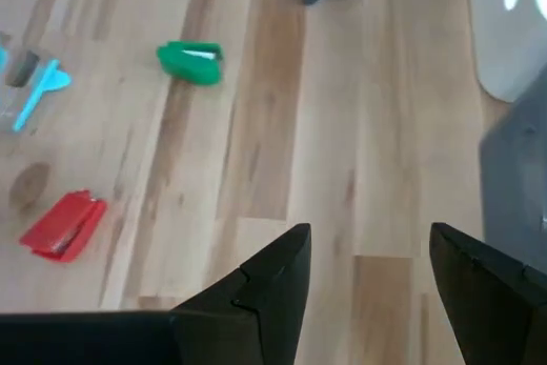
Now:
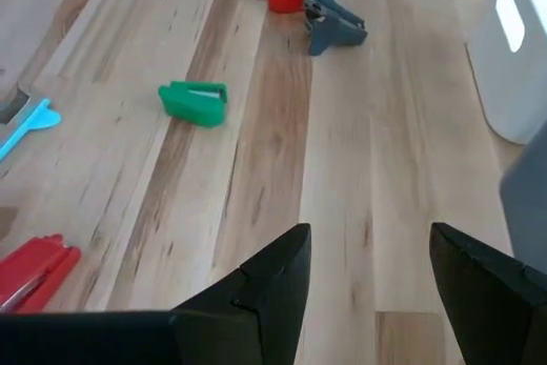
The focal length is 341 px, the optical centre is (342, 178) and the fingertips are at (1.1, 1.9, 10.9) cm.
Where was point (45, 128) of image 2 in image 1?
[58, 89]
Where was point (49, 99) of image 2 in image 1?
[58, 59]
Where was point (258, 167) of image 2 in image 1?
[253, 125]
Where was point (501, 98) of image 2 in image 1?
[491, 55]
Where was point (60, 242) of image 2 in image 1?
[88, 197]
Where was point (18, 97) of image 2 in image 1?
[29, 58]
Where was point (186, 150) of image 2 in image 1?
[187, 109]
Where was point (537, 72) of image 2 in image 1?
[525, 35]
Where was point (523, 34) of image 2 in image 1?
out of view
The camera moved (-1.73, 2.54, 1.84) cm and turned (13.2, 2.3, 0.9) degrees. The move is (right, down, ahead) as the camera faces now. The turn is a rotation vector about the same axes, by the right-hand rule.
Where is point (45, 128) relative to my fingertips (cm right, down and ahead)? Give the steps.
In image 1: (58, 89)
Lens distortion: small
Without the rotation = (58, 89) rotated by (-13.2, -2.3, -0.9) degrees = (43, 172)
Disparity in y = 172 − 128 = 44 px
Pixels from centre = 172 − 178 = -6 px
Depth = (focal length × move down − pixels from centre × move ahead) / disparity = (341 × 2.54 − (-6) × 1.84) / 44 = (866.14 − (-11.04)) / 44 = 877.18 / 44 = 19.9 cm
Right of the camera ≈ -17.6 cm
Down from the camera ≈ -3.0 cm
From the fingertips = (right, down, depth) − fingertips = (-17.6, -3.0, 19.9) − (1.1, 1.9, 10.9) = (-18.7, -4.9, 9.0) cm
If I closed now, would that point be between the fingertips? no
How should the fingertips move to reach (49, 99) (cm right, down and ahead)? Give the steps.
In image 1: (58, 59)
Lens distortion: small
Without the rotation = (58, 59) rotated by (-13.2, -2.3, -0.9) degrees = (48, 144)
Disparity in y = 144 − 99 = 45 px
Pixels from centre = 144 − 178 = -34 px
Depth = (focal length × move down − pixels from centre × move ahead) / disparity = (341 × 2.54 − (-34) × 1.84) / 45 = (866.14 − (-62.56)) / 45 = 928.7 / 45 = 20.6 cm
Right of the camera ≈ -18.0 cm
Down from the camera ≈ -4.9 cm
From the fingertips = (right, down, depth) − fingertips = (-18.0, -4.9, 20.6) − (1.1, 1.9, 10.9) = (-19.1, -6.8, 9.7) cm
If I closed now, would that point be between the fingertips? no
